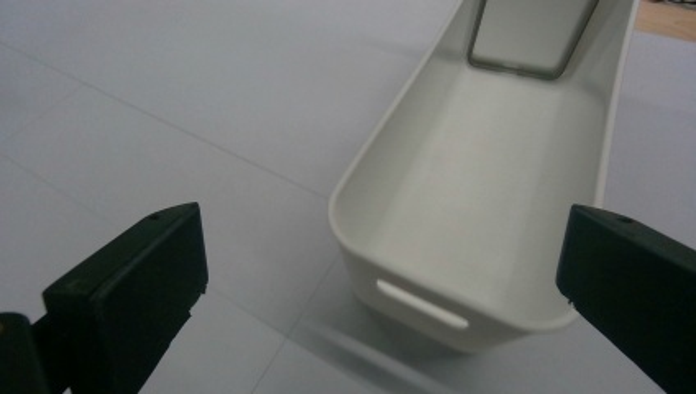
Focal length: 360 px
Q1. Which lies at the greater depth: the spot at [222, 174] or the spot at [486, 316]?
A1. the spot at [222, 174]

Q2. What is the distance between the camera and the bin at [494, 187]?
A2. 10.1 in

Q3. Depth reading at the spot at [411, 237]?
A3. 9.3 in

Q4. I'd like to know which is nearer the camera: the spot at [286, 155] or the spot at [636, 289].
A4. the spot at [636, 289]

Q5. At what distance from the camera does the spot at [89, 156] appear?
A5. 11.5 in

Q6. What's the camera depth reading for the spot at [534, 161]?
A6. 10.5 in

